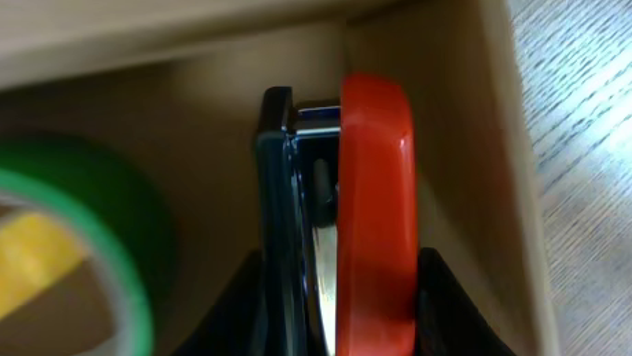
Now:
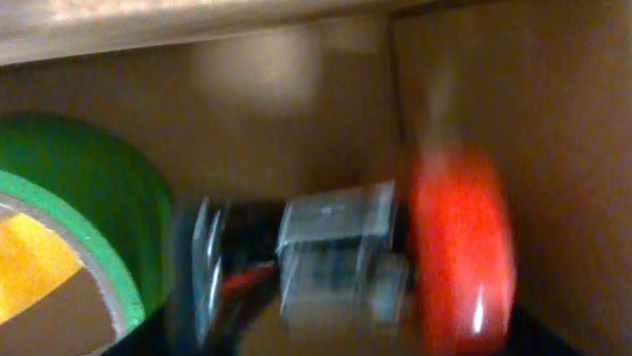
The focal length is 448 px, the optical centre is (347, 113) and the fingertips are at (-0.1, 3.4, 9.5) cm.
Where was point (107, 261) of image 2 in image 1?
[107, 248]
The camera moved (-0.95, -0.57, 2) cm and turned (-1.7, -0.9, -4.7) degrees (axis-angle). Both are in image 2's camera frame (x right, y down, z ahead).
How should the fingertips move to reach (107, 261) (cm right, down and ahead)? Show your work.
Same point in image 1: (107, 248)
Lens distortion: small
Corrected for the turn = (107, 248) rotated by (1.7, 0.9, 4.7) degrees = (108, 213)
Disparity in y = 213 - 261 = -48 px
Pixels from centre = 213 - 113 = 100 px
Depth = (focal length · move down - pixels from centre · move ahead) / disparity = (448 · (-0.57) - 100 · 2) / (-48) = (-255.36 - 200) / (-48) = -455.36 / (-48) = 9.5 cm
Right of the camera = (x - centre x) · depth / focal length = (107 - 347) · 9.5 / 448 = -5.1 cm
Down from the camera = (y - centre y) · depth / focal length = (261 - 113) · 9.5 / 448 = 3.1 cm
From the fingertips = (right, down, depth) - fingertips = (-5.1, 3.1, 9.5) - (-0.1, 3.4, 9.5) = (-5.0, -0.3, 0.0) cm
If I closed now, would that point be between the fingertips? no
